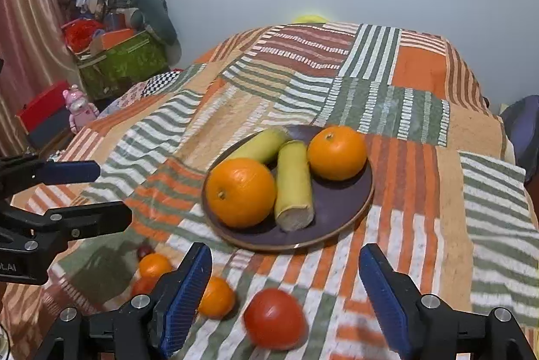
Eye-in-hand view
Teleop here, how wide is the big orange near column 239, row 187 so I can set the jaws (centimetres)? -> About 6.7 centimetres across.
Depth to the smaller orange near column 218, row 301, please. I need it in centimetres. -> 17.9 centimetres or so.
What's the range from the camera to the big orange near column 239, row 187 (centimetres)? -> I'd say 22.8 centimetres.
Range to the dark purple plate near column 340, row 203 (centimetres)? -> I'd say 26.3 centimetres.
